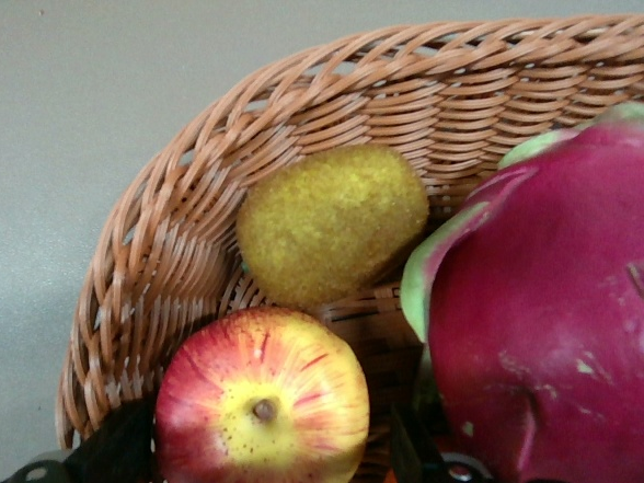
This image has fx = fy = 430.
Input: If the picture were reflected across its vertical centre line, is the apple then to the right or left of the dragon fruit at x=524, y=290?
Output: right
Input: Which way should a wrist camera swing, left or right, to re-center its view from the apple to the dragon fruit at x=524, y=290?
Output: right
Input: Was the camera aimed too far left to have the woven basket at x=450, y=93 centred?
Output: yes
